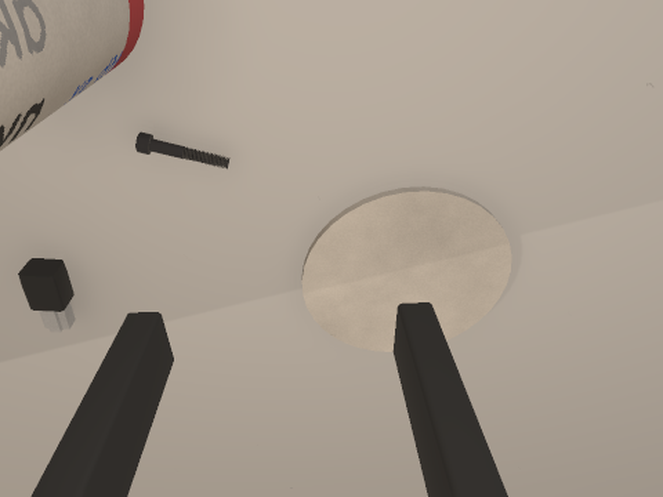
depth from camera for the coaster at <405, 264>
201 millimetres

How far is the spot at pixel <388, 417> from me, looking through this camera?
282 millimetres

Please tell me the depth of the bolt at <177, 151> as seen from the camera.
159 millimetres

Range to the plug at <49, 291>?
185 millimetres

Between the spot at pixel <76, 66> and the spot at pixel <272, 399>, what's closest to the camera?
The spot at pixel <76, 66>

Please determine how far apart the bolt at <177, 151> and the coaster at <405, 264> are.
111 millimetres

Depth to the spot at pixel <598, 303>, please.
230 millimetres

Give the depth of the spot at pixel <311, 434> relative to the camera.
288 millimetres

